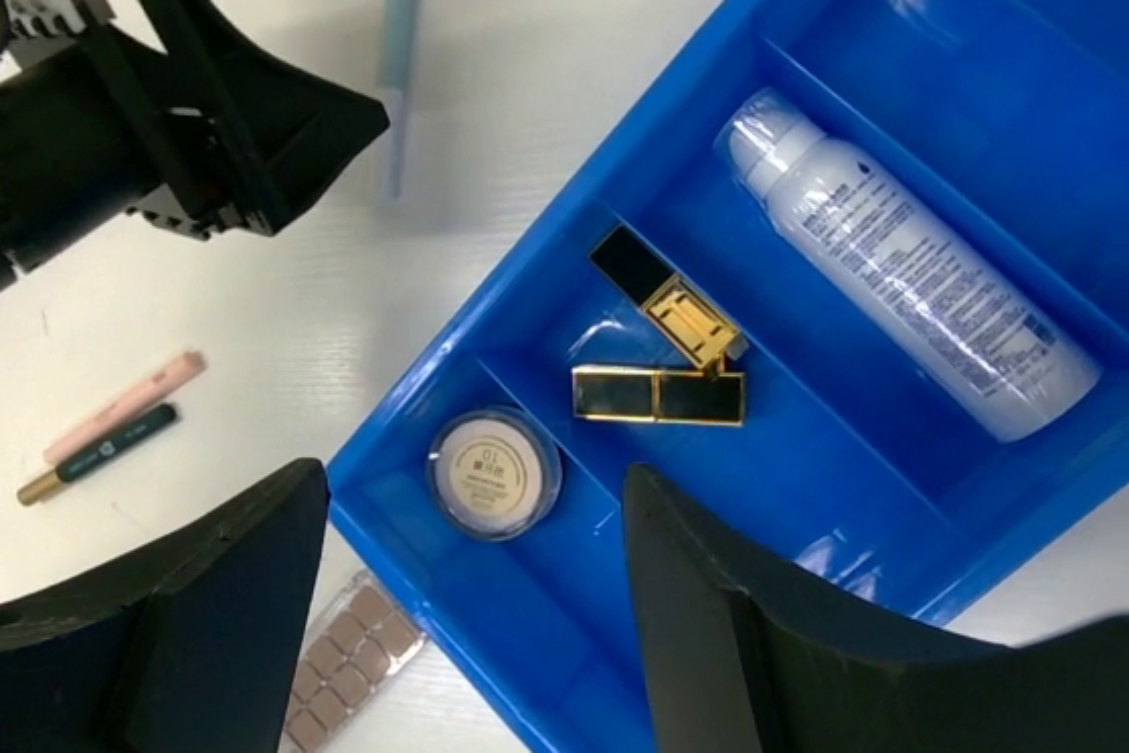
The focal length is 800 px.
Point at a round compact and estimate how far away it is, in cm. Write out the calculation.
Pixel: (494, 468)
Endpoints: (447, 427), (540, 520)
Span in the image = √((540 - 447)² + (520 - 427)²) = 132 px
True span ≈ 6.1 cm
Depth = focal length · true span / span in the image = 800 · 6.1 / 132 = 37.0 cm
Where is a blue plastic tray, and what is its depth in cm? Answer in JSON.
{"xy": [949, 33], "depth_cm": 31.7}
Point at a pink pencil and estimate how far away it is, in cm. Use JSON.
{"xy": [166, 381], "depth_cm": 45.6}
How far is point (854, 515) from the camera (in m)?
0.343
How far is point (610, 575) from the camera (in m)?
0.380
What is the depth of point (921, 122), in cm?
32.3
